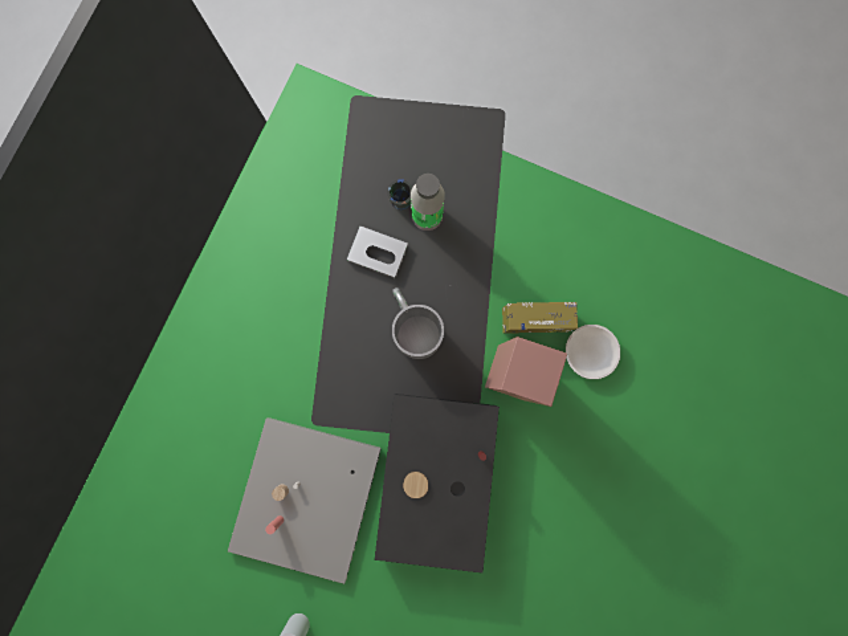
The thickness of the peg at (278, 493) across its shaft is 1.8cm.
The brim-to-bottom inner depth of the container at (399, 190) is 2.8cm.
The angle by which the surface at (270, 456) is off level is 0 degrees.
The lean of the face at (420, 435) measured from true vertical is 90 degrees.
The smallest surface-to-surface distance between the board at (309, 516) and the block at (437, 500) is 1.2cm.
